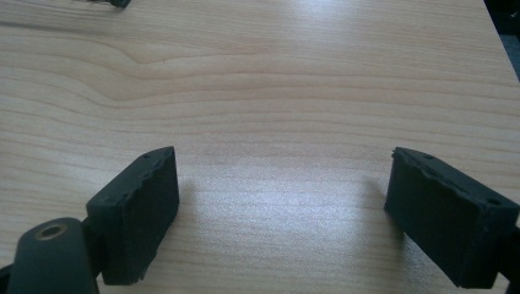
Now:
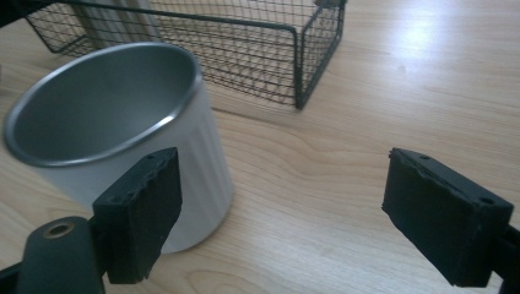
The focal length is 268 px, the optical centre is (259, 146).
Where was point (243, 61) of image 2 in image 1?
out of view
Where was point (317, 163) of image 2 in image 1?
[138, 81]
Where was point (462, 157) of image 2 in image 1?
[340, 44]
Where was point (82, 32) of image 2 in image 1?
out of view
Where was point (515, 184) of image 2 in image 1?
[399, 69]
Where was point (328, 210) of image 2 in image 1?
[148, 148]
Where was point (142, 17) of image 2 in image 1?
out of view
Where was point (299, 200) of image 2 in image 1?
[105, 141]
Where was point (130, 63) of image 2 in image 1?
out of view
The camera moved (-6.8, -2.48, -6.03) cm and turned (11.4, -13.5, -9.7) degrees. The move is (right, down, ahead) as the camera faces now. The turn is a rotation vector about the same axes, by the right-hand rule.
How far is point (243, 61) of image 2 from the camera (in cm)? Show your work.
Same point in image 1: out of view, so can't triangulate
Estimated depth ≈ 31.2 cm
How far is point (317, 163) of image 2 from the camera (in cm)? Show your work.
Same point in image 1: (138, 81)
Lens distortion: small
With the camera's turn undone = (138, 81) rotated by (-11.4, 13.5, 9.7) degrees = (217, 126)
Shift in x = 217 - 317 = -100 px
Pixels from centre = 217 - 259 = -42 px
Depth = (focal length · move right - pixels from centre · move ahead) / shift = (268 · (-6.8) - (-42) · (-6.03)) / (-100) = (-1822.4 - 253.26) / (-100) = -2075.66 / (-100) = 20.8 cm
